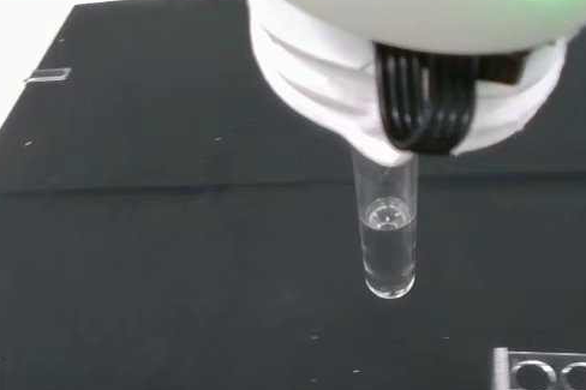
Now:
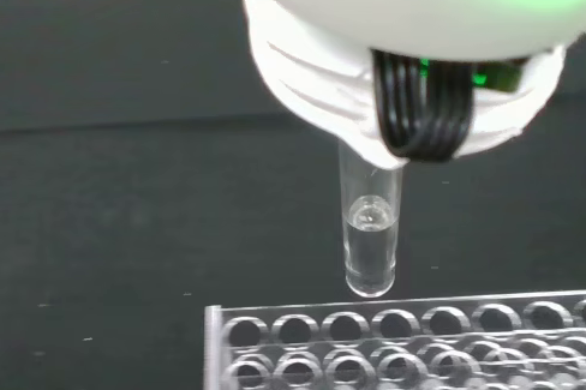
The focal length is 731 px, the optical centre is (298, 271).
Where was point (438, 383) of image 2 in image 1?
out of view
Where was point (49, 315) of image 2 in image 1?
[323, 346]
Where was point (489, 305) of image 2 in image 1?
out of view
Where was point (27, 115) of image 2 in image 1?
[295, 169]
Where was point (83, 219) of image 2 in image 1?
[349, 262]
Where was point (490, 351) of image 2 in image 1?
out of view
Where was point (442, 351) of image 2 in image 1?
out of view
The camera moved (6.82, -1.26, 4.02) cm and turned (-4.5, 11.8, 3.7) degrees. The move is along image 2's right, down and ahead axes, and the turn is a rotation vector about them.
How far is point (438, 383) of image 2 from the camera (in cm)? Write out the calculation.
Same point in image 1: out of view, so can't triangulate
Depth ≈ 40.2 cm
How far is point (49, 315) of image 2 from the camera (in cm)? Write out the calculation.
Same point in image 1: (323, 346)
Lens distortion: small
Corrected for the turn = (323, 346) rotated by (4.5, -11.8, -3.7) degrees = (174, 292)
Parallax in x = 174 − 49 = 125 px
Pixels from centre = 174 − 298 = -124 px
Depth = (focal length × move right − pixels from centre × move ahead) ÷ parallax = (731 × 6.82 − (-124) × 4.02) ÷ 125 = (4985.42 − (-498.48)) ÷ 125 = 5483.9 ÷ 125 = 43.9 cm
